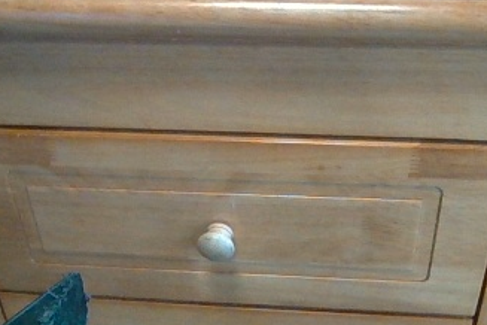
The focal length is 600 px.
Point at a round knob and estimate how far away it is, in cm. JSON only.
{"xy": [218, 246], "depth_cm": 40.6}
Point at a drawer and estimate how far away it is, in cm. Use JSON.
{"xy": [340, 224], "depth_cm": 40.5}
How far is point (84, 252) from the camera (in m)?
0.444
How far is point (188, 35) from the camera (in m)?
0.338
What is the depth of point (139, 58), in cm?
35.5
